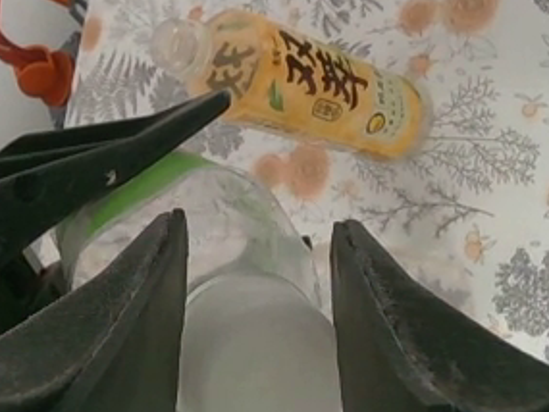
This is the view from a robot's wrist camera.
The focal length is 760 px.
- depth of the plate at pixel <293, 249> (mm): Not in this picture.
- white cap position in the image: <253, 370>
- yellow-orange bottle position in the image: <305, 85>
